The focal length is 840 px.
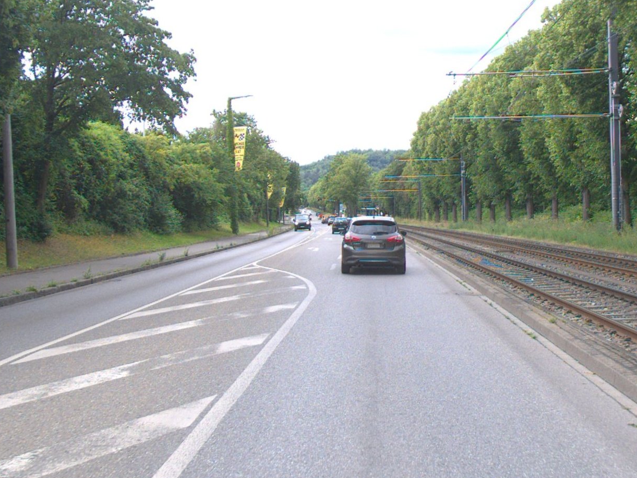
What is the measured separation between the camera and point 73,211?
124 feet

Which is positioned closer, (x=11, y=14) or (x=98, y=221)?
(x=11, y=14)

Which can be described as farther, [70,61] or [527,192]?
[527,192]

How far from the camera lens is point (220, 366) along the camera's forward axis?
890cm

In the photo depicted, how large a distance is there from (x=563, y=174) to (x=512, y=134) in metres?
13.1

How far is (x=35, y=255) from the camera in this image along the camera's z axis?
95.8 ft

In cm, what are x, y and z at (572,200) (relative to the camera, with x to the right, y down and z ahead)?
(1775, -255, 5756)

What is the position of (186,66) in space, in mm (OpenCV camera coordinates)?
(-4982, -6235, 32373)

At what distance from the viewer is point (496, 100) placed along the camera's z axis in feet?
213

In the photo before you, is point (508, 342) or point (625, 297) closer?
point (508, 342)

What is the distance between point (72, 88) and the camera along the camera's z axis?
31.9m

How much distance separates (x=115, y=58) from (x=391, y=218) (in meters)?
11.6

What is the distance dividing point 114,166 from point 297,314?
2930cm

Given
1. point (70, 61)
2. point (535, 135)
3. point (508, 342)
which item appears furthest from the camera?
point (535, 135)

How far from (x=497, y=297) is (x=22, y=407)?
10105 millimetres

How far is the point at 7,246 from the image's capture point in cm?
2867

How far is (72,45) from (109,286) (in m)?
12.6

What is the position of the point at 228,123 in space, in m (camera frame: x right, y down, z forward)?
(-7.54, -9.23, 71.51)

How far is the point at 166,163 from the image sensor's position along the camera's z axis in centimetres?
5479

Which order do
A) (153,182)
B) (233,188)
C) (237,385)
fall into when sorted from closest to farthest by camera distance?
(237,385), (153,182), (233,188)

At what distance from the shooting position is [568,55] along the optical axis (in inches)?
1687

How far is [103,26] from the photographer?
3267 cm

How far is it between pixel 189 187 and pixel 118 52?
2783 cm
